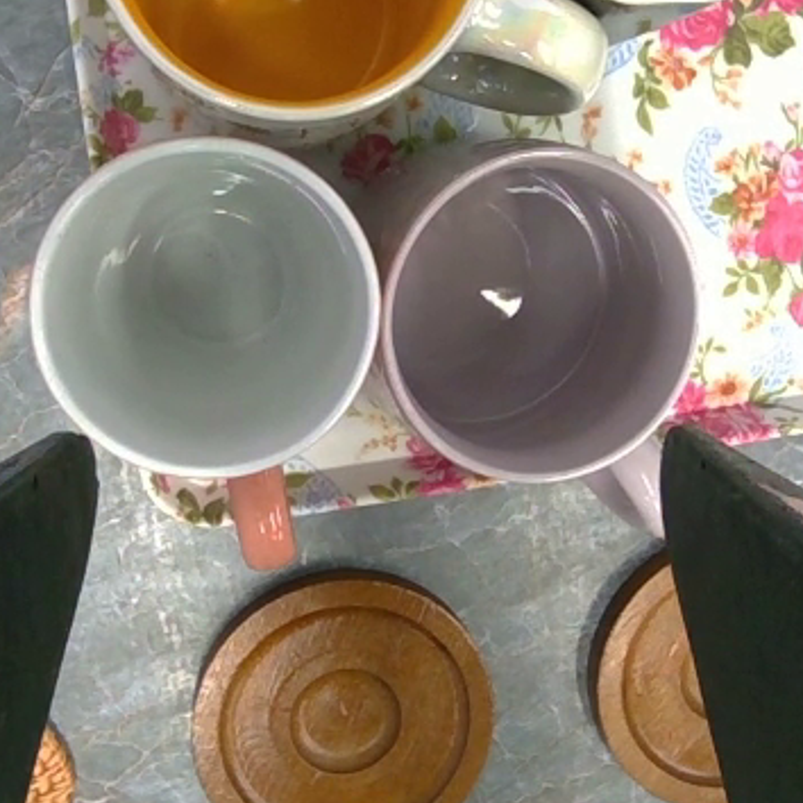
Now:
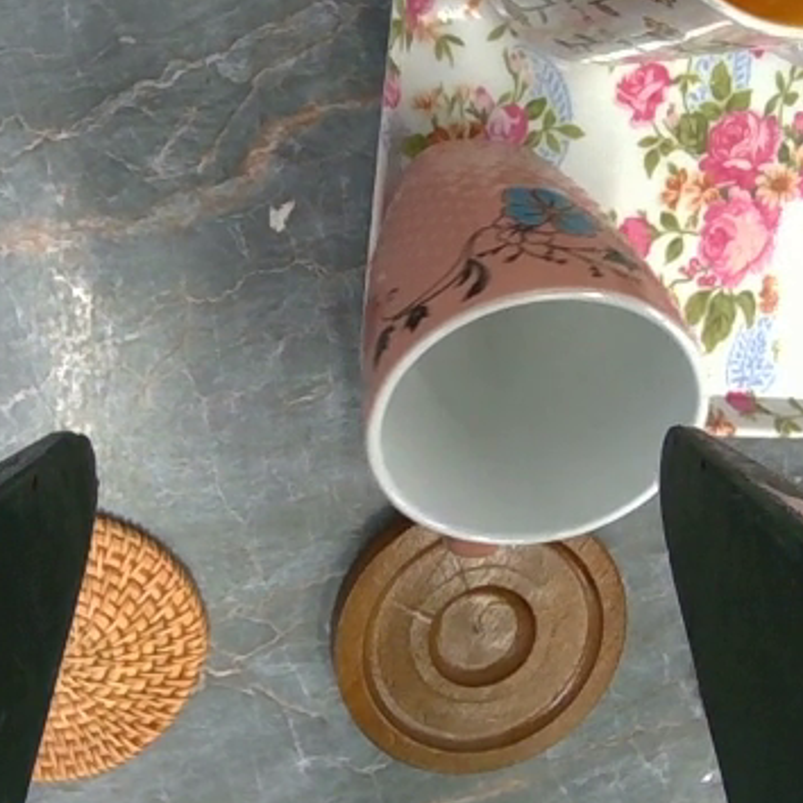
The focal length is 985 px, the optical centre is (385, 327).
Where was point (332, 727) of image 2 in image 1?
out of view
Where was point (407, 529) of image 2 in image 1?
[243, 626]
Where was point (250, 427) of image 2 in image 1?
hidden
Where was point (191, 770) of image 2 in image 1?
out of view
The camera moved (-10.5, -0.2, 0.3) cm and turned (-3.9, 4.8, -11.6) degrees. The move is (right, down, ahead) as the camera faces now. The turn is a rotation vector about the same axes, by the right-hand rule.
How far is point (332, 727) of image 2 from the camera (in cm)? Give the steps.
Match in image 1: out of view, so can't triangulate
Depth by eye ≈ 36.0 cm
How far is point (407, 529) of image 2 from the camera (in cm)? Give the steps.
Match in image 1: (243, 626)
Lens distortion: small
Corrected for the turn = (243, 626) rotated by (3.9, -4.8, 11.6) degrees = (110, 516)
Disparity in x = 110 − 407 = -297 px
Pixels from centre = 110 − 385 = -275 px
Depth = (focal length × move right − pixels from centre × move ahead) / disparity = (985 × (-10.5) − (-275) × 0.3) / (-297) = (-10342.5 − (-82.5)) / (-297) = -10260 / (-297) = 34.5 cm
